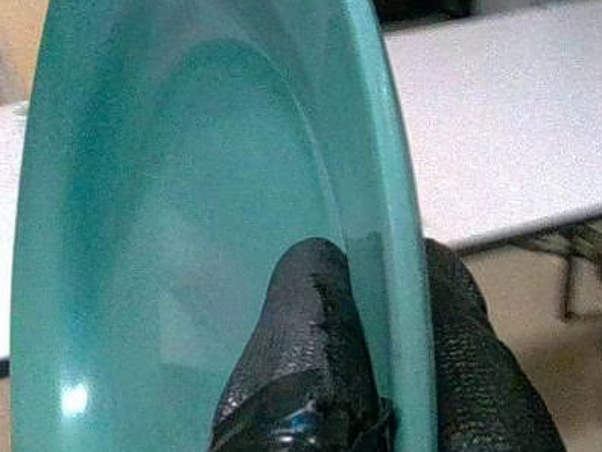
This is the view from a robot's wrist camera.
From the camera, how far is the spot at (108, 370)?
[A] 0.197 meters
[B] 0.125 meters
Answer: A
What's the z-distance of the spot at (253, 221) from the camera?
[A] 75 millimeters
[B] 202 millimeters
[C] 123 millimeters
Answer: C
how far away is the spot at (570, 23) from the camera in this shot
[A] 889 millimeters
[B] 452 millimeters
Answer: A
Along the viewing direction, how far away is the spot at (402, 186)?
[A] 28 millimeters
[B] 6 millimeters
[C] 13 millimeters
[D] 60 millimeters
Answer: D
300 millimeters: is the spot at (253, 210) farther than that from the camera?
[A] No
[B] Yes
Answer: A
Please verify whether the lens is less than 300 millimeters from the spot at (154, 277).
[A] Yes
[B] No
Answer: A
